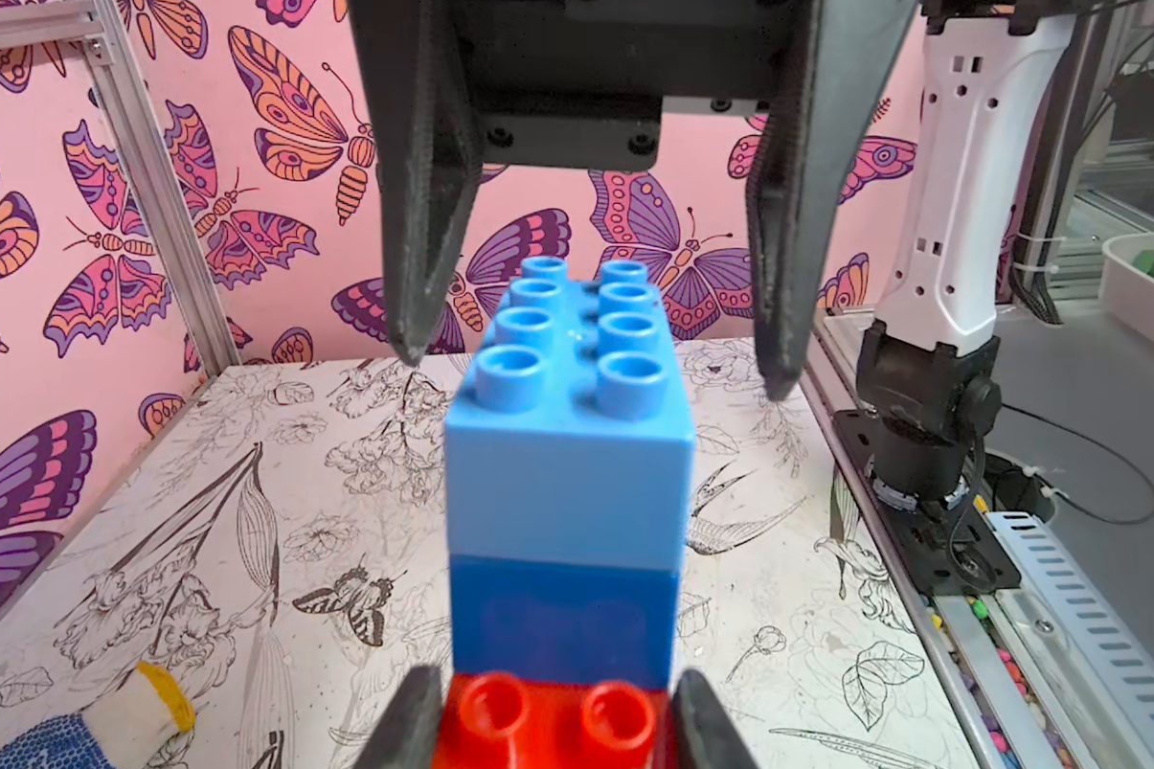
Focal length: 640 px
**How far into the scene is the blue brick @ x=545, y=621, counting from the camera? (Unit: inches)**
The camera is 3.5in from the blue brick @ x=545, y=621.

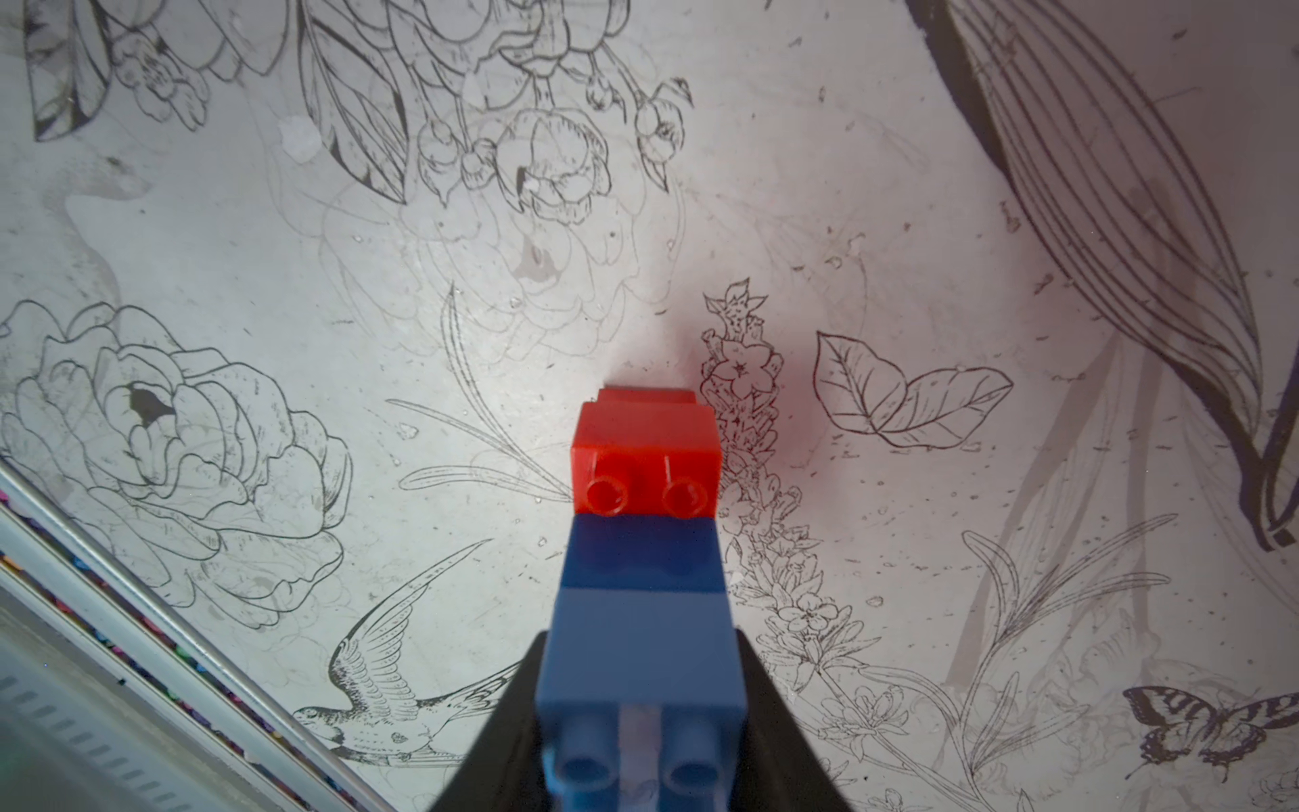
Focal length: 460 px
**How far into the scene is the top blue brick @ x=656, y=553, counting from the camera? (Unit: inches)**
The camera is 3.7in from the top blue brick @ x=656, y=553.

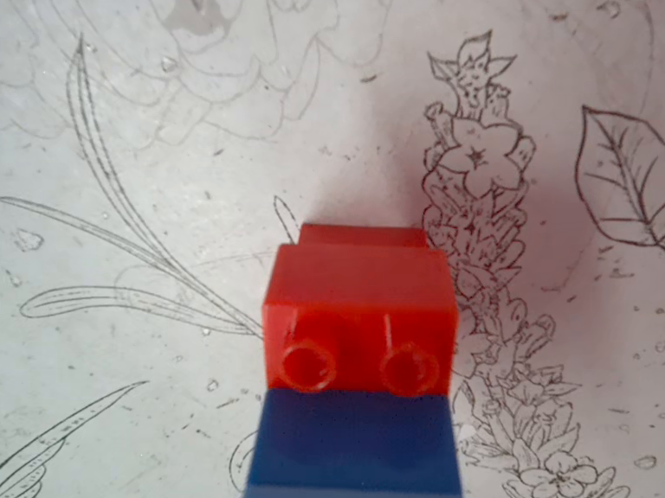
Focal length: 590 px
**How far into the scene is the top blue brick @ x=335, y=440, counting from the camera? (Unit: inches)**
The camera is 3.6in from the top blue brick @ x=335, y=440.

